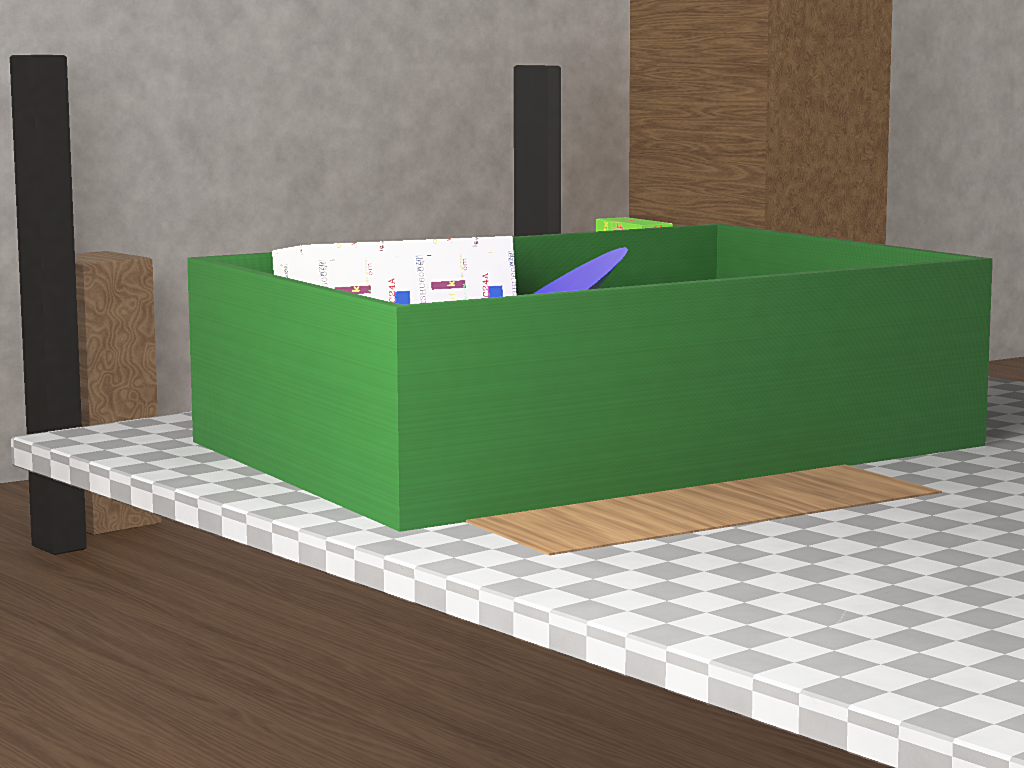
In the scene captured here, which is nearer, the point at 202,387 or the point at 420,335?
the point at 420,335

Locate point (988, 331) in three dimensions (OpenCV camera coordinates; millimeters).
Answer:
(426, -47, 1805)

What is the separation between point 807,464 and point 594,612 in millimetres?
465

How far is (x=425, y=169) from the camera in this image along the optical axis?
508.1 cm

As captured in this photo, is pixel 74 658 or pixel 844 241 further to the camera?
pixel 74 658

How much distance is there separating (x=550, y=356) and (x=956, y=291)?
0.42 m

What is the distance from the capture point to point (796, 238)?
2008mm

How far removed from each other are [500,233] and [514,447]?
145.51 inches

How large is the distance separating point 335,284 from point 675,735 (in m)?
1.35

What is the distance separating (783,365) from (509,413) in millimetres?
268

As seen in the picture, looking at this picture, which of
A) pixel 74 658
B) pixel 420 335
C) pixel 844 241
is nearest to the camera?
pixel 420 335

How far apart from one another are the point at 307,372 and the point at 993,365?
15.851 ft

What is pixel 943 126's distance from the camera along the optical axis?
6.01 meters

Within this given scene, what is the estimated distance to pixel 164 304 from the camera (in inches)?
187.14

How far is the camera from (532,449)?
1568 mm

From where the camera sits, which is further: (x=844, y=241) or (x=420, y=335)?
(x=844, y=241)

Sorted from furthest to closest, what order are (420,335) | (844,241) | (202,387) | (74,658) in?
(74,658) > (844,241) > (202,387) > (420,335)

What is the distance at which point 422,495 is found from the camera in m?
1.52

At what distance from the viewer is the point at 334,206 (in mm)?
4958

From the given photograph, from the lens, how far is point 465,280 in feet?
6.07

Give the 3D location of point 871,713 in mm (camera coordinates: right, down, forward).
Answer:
(198, 181, 1111)

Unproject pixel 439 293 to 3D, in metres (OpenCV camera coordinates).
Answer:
(-0.066, -0.082, 1.836)

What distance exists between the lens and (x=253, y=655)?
3.32 meters
